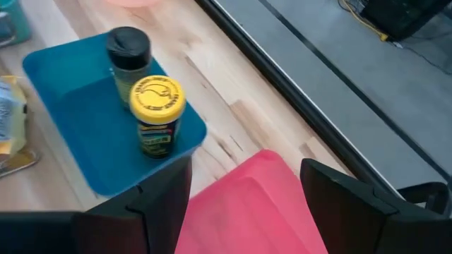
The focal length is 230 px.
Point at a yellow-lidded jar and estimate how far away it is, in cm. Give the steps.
Pixel: (157, 101)
Edge pixels: (138, 121), (184, 108)
Span in pixels = √((184 − 138)² + (121 − 108)²) = 48 px
Actual span ≈ 4.3 cm
Depth = focal length × actual span ÷ span in pixels = 230 × 4.3 ÷ 48 = 20.6 cm
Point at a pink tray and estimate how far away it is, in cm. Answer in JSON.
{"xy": [248, 217], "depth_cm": 28.9}
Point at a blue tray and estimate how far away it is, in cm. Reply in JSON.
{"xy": [66, 68], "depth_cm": 28.2}
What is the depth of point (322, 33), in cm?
203.1
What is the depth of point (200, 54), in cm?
39.5
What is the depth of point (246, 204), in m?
0.30
